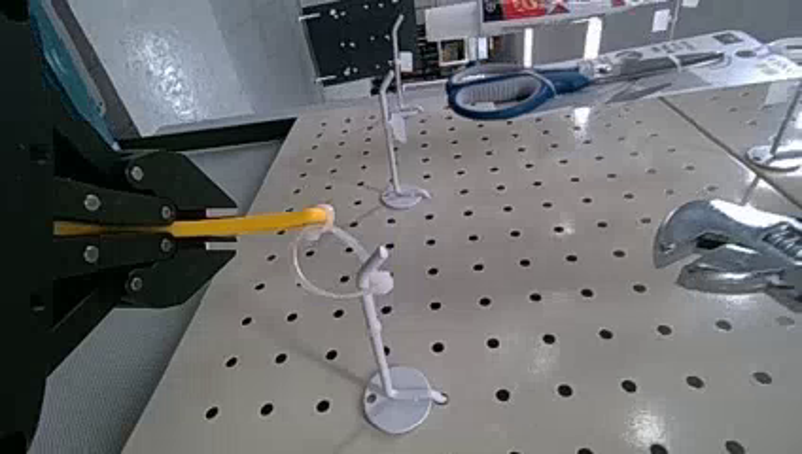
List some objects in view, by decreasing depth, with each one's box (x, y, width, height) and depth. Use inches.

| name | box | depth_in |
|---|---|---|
| blue handled scissors | [446, 53, 278, 68] | 10.2 |
| white perforated pegboard | [127, 100, 675, 354] | 9.4 |
| silver adjustable wrench | [653, 201, 149, 111] | 4.8 |

